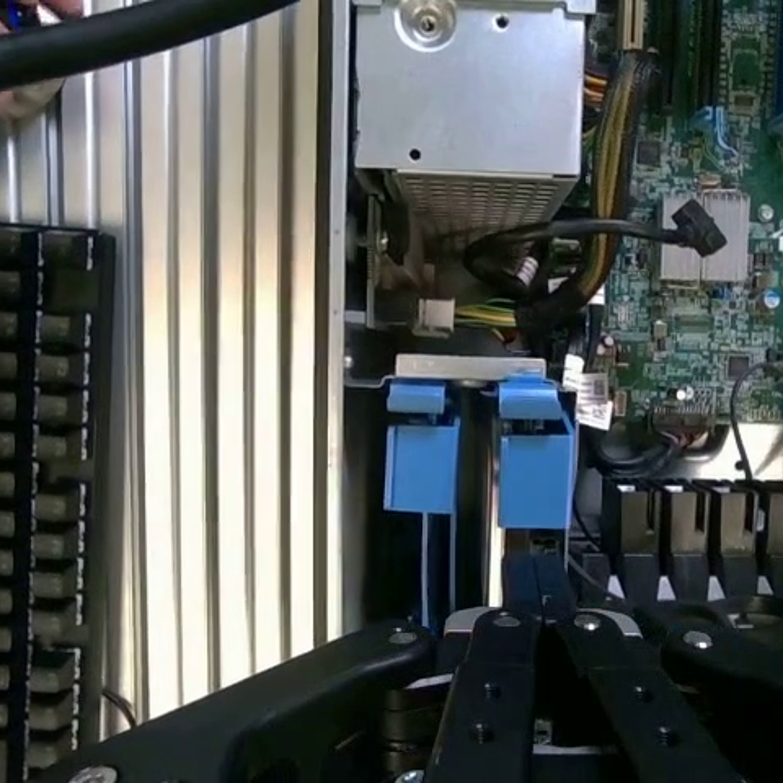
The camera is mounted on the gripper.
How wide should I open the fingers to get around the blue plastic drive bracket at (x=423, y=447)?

My estimate is 2.1 centimeters.

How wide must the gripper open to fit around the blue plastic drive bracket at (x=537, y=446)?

Approximately 2.3 centimeters.

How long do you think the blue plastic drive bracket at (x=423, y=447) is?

Somewhere around 3.9 centimeters.

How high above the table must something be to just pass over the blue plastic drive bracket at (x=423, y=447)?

Its top is 16.1 centimeters up.

